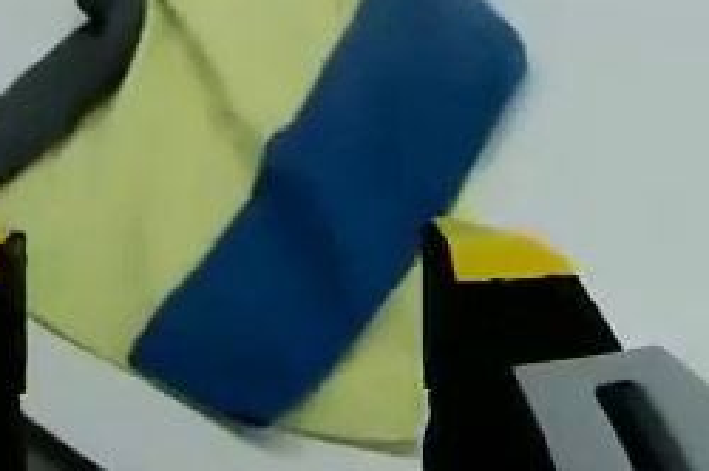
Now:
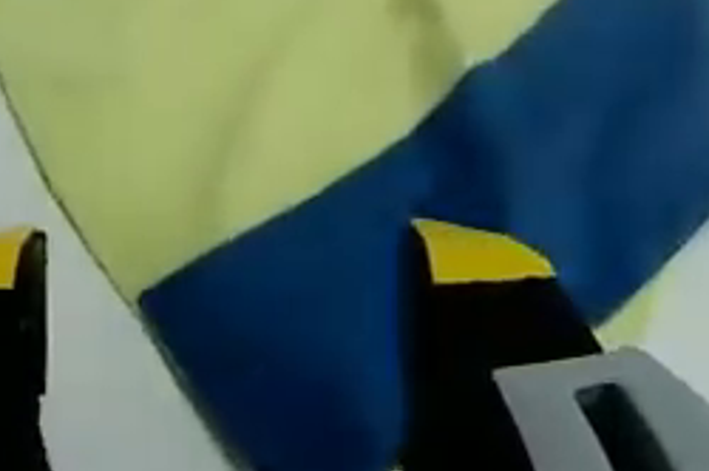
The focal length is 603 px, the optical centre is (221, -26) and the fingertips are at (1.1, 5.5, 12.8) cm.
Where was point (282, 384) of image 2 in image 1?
[228, 364]
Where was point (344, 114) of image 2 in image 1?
[208, 201]
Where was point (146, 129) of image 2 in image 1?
[88, 266]
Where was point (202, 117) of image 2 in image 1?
[120, 244]
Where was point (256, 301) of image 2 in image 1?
[193, 327]
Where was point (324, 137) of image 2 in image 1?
[201, 220]
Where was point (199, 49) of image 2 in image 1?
[101, 207]
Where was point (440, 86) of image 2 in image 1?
[256, 158]
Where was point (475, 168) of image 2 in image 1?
[295, 194]
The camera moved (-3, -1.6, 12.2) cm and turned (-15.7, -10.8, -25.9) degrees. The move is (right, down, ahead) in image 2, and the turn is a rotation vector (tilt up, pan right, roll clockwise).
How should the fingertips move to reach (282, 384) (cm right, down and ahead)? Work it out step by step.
In image 1: (228, 364)
Lens distortion: noticeable, but triangulation still works here
Without the rotation = (228, 364) rotated by (15.7, 10.8, 25.9) degrees = (215, 157)
Shift in y = 157 − 384 = -227 px
Pixels from centre = 157 − (-26) = 183 px
Depth = (focal length × move down − pixels from centre × move ahead) ÷ shift = (603 × (-1.6) − 183 × 12.2) ÷ (-227) = (-964.8 − 2232.6) ÷ (-227) = -3197.4 ÷ (-227) = 14.1 cm
Right of the camera ≈ 1.7 cm
Down from the camera ≈ 11.6 cm
From the fingertips = (right, down, depth) − fingertips = (1.7, 11.6, 14.1) − (1.1, 5.5, 12.8) = (0.6, 6.1, 1.3) cm
Between the fingers? no
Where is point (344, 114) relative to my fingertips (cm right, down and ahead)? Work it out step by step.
In image 1: (208, 201)
Lens distortion: too large to triangulate
Depth ≈ 21.5 cm
Right of the camera ≈ 4.6 cm
Down from the camera ≈ 5.2 cm
From the fingertips = (right, down, depth) − fingertips = (4.6, 5.2, 21.5) − (1.1, 5.5, 12.8) = (3.5, -0.3, 8.7) cm
Between the fingers? no
